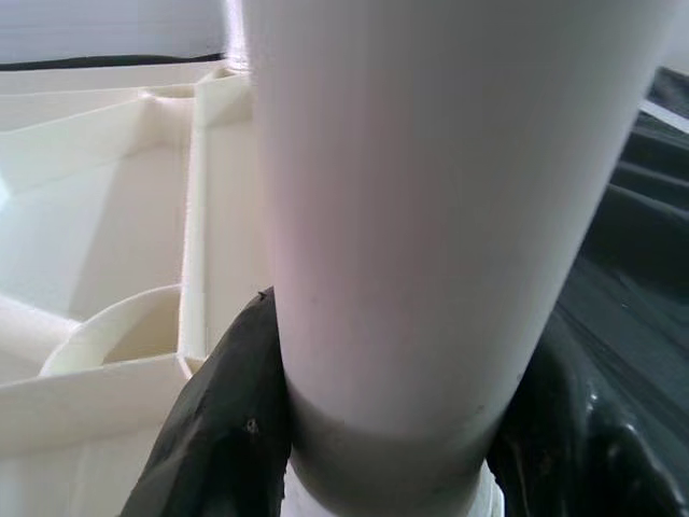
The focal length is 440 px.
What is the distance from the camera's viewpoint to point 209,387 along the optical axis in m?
0.06

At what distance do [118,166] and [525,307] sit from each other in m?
0.29

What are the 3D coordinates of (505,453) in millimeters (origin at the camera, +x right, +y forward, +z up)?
(24, 64, -29)

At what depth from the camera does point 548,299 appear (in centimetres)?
5.3

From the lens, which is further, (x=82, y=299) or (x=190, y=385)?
(x=82, y=299)

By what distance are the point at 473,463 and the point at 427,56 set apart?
5.8 cm

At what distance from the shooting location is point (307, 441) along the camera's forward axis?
6.6 cm

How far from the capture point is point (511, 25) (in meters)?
0.04

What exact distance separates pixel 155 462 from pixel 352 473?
0.03 metres

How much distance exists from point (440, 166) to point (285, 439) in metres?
0.05

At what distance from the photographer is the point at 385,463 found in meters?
0.06

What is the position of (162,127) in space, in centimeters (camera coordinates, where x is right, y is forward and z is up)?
(-12.7, 30.3, 8.8)

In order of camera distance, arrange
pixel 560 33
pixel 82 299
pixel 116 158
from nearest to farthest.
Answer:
pixel 560 33, pixel 82 299, pixel 116 158

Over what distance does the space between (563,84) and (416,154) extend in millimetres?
15

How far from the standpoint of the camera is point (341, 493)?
6.9 cm

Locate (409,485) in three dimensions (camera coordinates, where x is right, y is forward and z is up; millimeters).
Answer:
(10, 64, -34)

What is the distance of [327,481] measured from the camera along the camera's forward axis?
6.9 cm

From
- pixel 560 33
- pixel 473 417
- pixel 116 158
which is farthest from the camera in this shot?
pixel 116 158

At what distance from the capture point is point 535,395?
5.9cm

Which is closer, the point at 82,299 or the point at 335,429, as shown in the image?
the point at 335,429

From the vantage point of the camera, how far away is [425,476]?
63mm

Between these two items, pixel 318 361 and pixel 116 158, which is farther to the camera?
pixel 116 158
